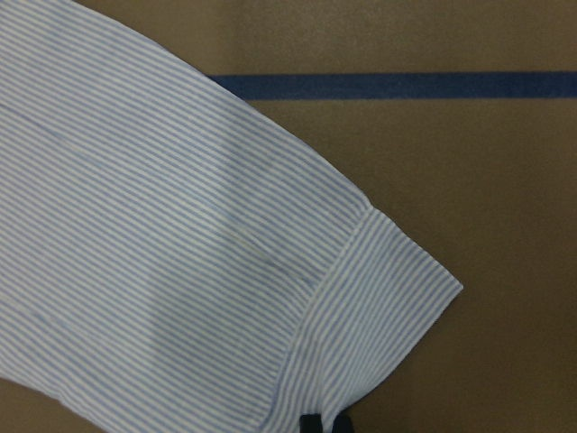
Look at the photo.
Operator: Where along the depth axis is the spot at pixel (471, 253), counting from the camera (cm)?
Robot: 15.2 centimetres
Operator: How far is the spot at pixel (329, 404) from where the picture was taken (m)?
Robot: 0.147 metres
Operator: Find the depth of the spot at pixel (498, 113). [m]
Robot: 0.153 metres
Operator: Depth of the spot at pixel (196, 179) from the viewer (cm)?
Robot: 16.2 centimetres
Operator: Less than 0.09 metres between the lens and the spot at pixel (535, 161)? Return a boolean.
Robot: false
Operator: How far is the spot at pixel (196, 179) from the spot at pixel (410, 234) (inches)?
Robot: 3.3 inches
